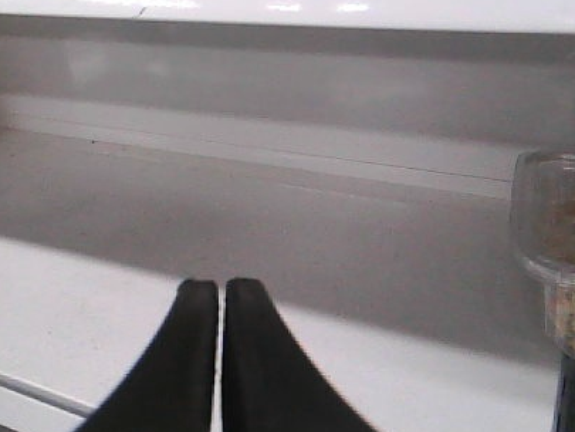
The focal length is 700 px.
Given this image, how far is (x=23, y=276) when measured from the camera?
595 mm

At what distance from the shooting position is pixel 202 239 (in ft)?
2.040

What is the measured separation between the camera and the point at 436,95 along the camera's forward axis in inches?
24.30

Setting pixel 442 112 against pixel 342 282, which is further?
pixel 442 112

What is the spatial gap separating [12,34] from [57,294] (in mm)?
378

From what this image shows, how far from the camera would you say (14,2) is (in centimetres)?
29.7

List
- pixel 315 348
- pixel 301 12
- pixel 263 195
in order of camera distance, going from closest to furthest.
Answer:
pixel 301 12 → pixel 315 348 → pixel 263 195

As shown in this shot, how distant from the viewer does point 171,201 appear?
0.684 meters

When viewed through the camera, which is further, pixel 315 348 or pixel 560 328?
pixel 315 348

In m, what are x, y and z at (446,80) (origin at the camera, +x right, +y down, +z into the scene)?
(0.135, -0.116, 0.606)

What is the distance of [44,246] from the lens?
0.632 meters

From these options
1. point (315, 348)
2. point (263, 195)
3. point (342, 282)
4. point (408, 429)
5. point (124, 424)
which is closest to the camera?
point (124, 424)

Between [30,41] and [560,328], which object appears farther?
[30,41]

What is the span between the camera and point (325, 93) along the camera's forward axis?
25.98 inches

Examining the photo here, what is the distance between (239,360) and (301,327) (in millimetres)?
427

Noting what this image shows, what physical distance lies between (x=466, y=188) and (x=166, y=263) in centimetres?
27.5

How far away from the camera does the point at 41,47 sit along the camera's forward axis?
2.551ft

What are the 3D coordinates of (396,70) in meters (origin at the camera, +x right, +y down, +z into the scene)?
(0.096, -0.128, 0.619)

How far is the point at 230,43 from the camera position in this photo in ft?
2.207

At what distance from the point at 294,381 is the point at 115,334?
45.8 centimetres

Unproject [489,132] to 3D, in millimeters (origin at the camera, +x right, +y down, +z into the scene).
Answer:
(171, -72, 617)

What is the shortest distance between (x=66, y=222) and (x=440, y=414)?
393 mm

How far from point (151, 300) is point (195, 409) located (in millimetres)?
486
